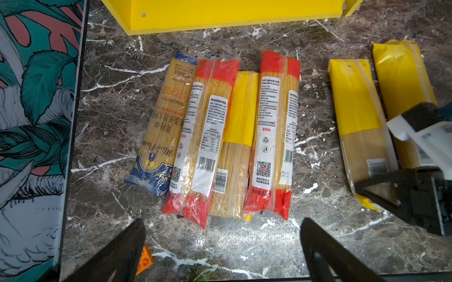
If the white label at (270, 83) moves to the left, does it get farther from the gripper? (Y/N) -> N.
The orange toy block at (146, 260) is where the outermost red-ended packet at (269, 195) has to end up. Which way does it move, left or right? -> Left.
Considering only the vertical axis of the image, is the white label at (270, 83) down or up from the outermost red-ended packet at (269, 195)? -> Up.
